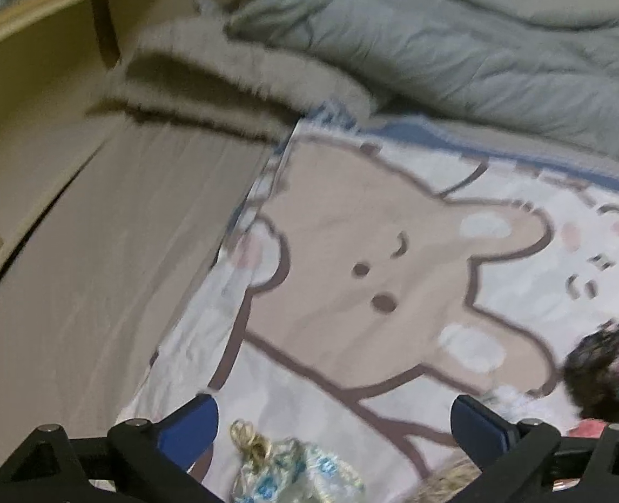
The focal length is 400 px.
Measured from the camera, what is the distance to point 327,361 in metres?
0.338

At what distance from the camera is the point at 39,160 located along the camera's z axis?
59.7 cm

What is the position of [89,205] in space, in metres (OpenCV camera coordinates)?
(-0.321, -0.077, 0.524)

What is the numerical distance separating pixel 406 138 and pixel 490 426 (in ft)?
1.658

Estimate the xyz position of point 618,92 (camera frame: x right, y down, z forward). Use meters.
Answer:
(0.613, -0.355, 0.596)

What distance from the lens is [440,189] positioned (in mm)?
502

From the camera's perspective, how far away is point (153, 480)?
0.218 ft

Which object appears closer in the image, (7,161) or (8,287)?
(8,287)

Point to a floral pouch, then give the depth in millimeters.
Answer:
[293, 474], 245 millimeters

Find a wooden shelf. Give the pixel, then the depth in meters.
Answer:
[28,64], 0.648 meters

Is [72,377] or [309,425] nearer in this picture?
[309,425]

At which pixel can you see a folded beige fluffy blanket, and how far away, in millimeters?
(239, 69), 588 millimeters

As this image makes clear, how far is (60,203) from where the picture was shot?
53.2 cm

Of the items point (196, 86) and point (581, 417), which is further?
point (196, 86)

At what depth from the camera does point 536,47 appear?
68.4 cm

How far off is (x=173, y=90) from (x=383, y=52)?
1.181 feet

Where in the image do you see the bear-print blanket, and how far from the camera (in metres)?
(390,236), 0.447 metres

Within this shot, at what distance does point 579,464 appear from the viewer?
71 millimetres

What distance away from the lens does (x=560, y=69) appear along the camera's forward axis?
25.08 inches

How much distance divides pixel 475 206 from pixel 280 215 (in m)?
0.241

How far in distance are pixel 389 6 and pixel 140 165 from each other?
0.503 meters
